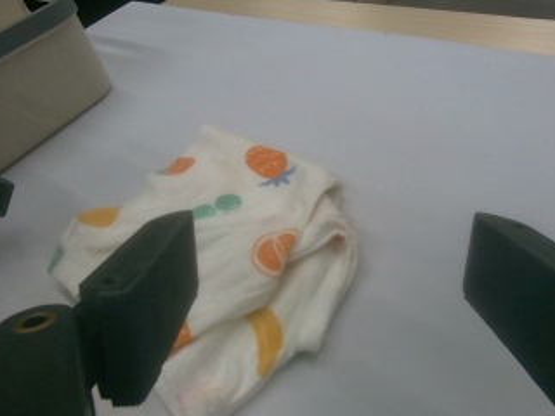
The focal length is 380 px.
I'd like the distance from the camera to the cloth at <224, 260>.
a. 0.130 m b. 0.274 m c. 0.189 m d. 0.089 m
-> c.
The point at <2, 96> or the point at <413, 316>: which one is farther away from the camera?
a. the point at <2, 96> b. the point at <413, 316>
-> a.
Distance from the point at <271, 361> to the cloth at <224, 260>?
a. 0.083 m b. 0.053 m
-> b.
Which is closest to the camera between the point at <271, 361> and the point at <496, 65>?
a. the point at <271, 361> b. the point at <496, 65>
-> a.
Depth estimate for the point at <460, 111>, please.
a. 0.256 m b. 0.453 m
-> a.
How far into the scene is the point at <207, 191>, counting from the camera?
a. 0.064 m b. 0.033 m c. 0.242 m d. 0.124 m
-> c.
